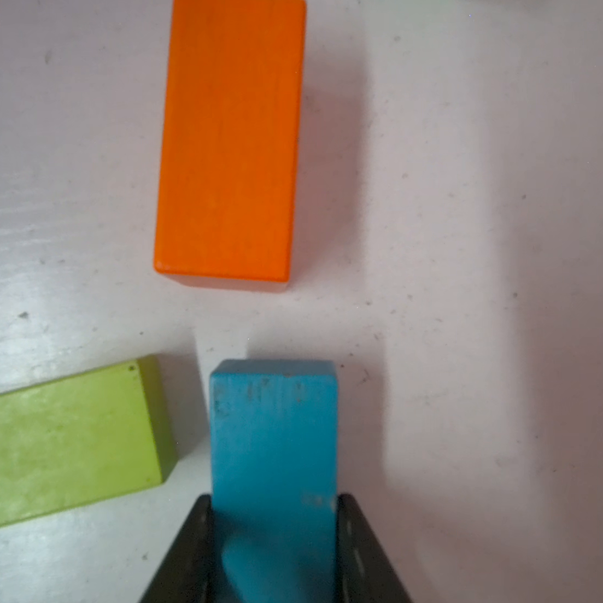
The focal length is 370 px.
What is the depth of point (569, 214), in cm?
11.1
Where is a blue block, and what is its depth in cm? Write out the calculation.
Pixel: (272, 398)
Edge pixels: (212, 496), (335, 496)
Apparent span = 335 − 212 = 123 px
Real span ≈ 2.8 cm
Distance from the camera = focal length × real span / apparent span = 370 × 2.8 / 123 = 8.4 cm
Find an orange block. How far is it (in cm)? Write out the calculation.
Pixel: (235, 47)
Edge pixels: (164, 130), (296, 139)
Apparent span = √((296 − 164)² + (139 − 130)²) = 132 px
Real span ≈ 2.9 cm
Distance from the camera = focal length × real span / apparent span = 370 × 2.9 / 132 = 8.1 cm
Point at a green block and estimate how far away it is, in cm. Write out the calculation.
Pixel: (64, 444)
Edge pixels: (22, 389), (53, 511)
Apparent span = √((53 − 22)² + (511 − 389)²) = 126 px
Real span ≈ 2.9 cm
Distance from the camera = focal length × real span / apparent span = 370 × 2.9 / 126 = 8.5 cm
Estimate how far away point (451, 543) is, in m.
0.106
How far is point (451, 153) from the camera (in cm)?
11.1
